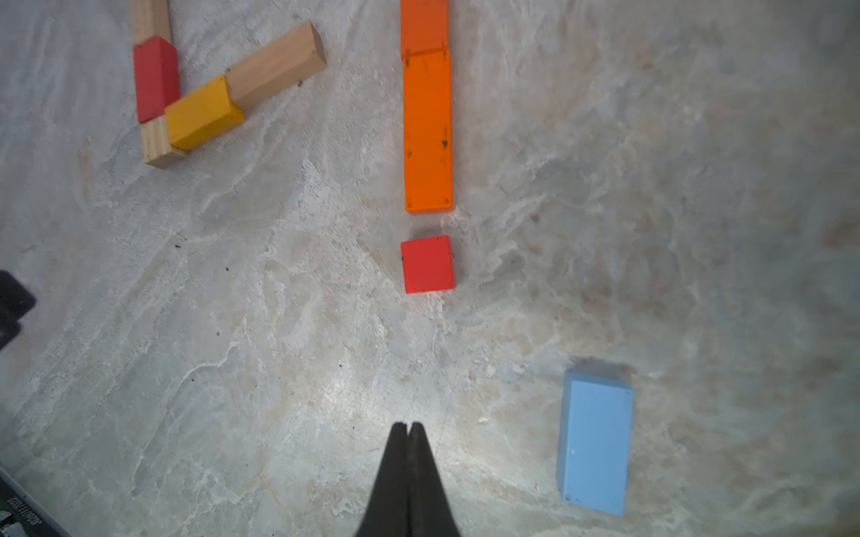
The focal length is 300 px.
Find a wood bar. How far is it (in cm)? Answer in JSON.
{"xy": [280, 63], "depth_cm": 21.7}
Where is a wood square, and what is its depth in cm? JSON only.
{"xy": [161, 145], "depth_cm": 24.1}
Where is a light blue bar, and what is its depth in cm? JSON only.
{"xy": [595, 441], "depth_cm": 16.0}
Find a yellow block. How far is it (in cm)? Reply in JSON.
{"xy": [203, 114], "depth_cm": 23.0}
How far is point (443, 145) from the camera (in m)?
0.185
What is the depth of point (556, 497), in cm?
17.8
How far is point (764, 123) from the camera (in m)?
0.158
